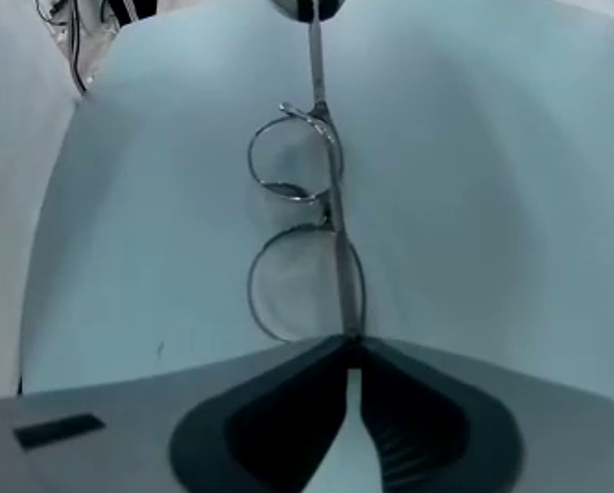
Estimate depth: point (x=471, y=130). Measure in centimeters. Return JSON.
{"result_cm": 15.2}

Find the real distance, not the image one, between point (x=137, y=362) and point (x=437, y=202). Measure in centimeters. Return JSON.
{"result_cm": 17.9}

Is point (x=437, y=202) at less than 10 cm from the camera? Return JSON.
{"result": false}

